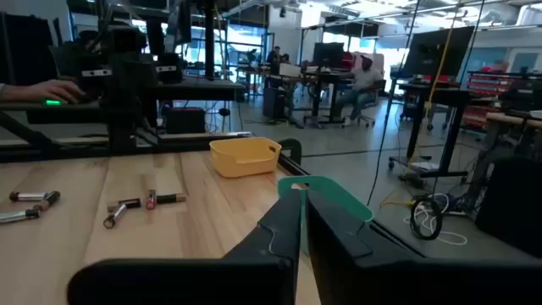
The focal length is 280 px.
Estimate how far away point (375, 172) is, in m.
3.085
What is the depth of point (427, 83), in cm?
260.3
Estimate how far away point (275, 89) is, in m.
4.562
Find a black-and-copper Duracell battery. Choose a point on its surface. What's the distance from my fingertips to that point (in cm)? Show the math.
Where the fingertips would meet: pixel (300, 201), depth ≈ 10.9 cm
Black-and-copper Duracell battery: pixel (110, 221), depth ≈ 40.1 cm
Ahead = object depth − fingertip depth = 40.1 − 10.9 = 29.2 cm
Right of the fingertips ≈ -25.0 cm
Down from the fingertips ≈ 8.0 cm
Straight-line distance = √(ahead² + right² + down²) = √(29.2² + (-25.0)² + 8.0²) = 39.3 cm
